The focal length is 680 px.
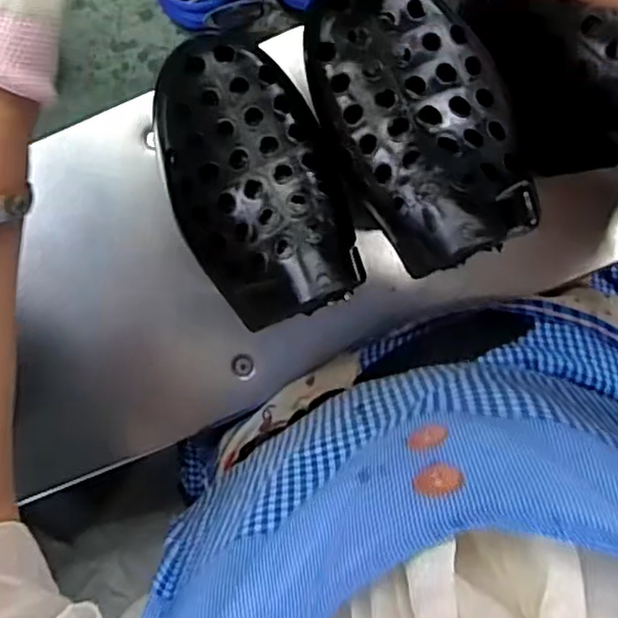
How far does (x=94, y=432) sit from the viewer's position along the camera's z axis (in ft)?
1.68

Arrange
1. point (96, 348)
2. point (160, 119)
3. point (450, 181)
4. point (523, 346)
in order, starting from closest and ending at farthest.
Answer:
point (450, 181)
point (160, 119)
point (523, 346)
point (96, 348)

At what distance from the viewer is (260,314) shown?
34.8 cm

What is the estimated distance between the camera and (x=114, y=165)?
479 mm

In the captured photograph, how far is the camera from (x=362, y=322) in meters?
0.49

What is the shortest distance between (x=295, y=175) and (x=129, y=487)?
527 mm

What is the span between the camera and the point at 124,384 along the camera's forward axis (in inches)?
20.20

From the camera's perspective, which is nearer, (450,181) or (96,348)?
(450,181)

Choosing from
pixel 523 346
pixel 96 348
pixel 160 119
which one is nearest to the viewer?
pixel 160 119

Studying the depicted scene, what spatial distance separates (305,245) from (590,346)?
0.23 metres

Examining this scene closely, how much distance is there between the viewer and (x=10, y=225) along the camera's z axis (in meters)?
0.29

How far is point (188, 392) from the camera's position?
0.52 m

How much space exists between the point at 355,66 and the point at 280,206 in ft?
0.24

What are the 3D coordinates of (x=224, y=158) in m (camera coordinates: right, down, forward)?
(-0.041, -0.074, 0.321)

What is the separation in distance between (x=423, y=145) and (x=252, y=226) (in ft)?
0.29

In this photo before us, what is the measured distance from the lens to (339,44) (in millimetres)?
297

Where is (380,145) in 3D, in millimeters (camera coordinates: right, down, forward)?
(32, -74, 301)

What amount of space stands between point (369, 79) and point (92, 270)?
282 millimetres

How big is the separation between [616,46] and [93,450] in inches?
16.92

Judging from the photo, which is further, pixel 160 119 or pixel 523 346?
pixel 523 346

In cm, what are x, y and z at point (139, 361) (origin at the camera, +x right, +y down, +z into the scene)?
(-12.7, 3.6, 51.4)

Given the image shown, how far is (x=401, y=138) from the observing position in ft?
0.98
